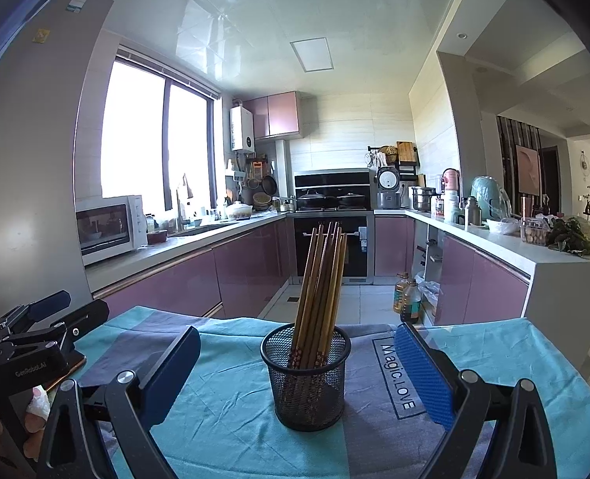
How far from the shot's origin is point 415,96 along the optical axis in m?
2.160

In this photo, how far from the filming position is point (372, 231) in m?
2.329

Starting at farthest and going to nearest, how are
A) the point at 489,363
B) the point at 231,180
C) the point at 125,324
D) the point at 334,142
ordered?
the point at 334,142
the point at 231,180
the point at 125,324
the point at 489,363

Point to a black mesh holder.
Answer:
(307,375)

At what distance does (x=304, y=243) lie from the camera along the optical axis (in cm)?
251.8

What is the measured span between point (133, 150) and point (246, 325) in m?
1.608

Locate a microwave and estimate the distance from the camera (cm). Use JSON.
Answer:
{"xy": [107, 227], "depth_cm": 75.3}

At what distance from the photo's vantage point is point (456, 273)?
3.322 ft

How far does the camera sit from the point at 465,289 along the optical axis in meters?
0.894

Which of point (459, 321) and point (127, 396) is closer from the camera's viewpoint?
point (127, 396)

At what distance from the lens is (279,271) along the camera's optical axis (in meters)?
2.339

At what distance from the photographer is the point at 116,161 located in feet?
3.877

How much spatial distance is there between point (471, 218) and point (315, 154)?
213.5 cm

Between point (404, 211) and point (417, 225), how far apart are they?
1.061 feet

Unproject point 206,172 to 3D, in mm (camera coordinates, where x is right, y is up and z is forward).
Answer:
(-920, 710, 2325)

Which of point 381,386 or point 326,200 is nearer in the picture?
point 381,386

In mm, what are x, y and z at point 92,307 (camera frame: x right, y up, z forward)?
(-146, -44, 121)

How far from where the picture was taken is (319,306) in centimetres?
25.3

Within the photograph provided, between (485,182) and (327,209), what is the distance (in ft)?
5.167
